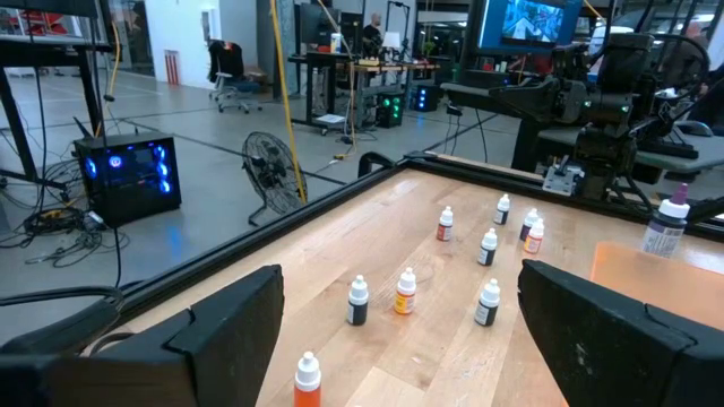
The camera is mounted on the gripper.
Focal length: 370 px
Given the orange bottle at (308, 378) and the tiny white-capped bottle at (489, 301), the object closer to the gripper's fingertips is the orange bottle.
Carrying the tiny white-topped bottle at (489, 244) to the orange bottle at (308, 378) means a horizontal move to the left in the frame.
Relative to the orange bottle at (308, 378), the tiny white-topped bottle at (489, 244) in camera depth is farther.
